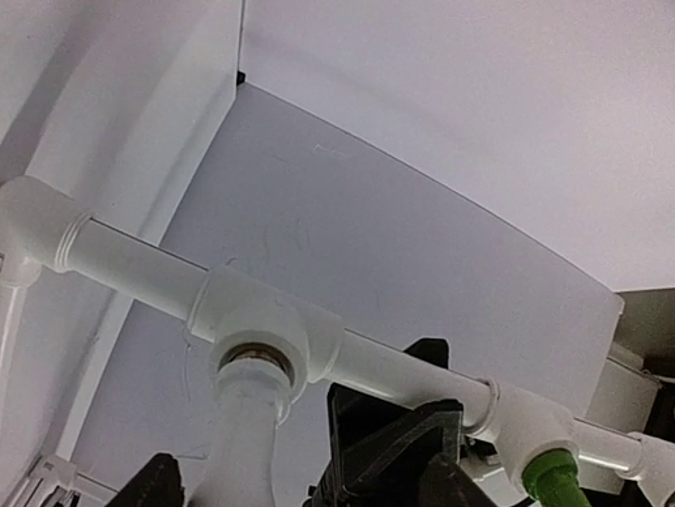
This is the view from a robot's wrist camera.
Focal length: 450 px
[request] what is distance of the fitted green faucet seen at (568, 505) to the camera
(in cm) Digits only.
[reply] 15
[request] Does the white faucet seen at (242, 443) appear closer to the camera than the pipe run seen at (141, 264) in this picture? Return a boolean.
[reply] True
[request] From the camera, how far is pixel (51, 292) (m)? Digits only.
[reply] 0.29
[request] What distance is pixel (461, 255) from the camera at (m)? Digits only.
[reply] 0.82
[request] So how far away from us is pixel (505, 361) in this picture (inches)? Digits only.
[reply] 33
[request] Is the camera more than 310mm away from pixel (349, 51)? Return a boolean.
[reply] True
